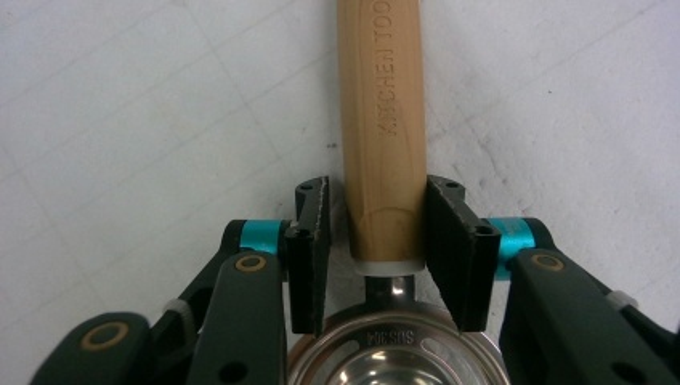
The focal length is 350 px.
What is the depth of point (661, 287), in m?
0.11
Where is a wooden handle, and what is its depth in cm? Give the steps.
Location: (379, 23)
Opposite edges: (344, 139), (424, 135)
Size in pixels = √((424 - 344)² + (139 - 135)²) = 80 px
Actual size ≈ 1.9 cm
Depth = focal length · actual size / size in pixels = 350 · 1.9 / 80 = 8.3 cm
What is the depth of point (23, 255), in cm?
10.4
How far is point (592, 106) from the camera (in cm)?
10.5
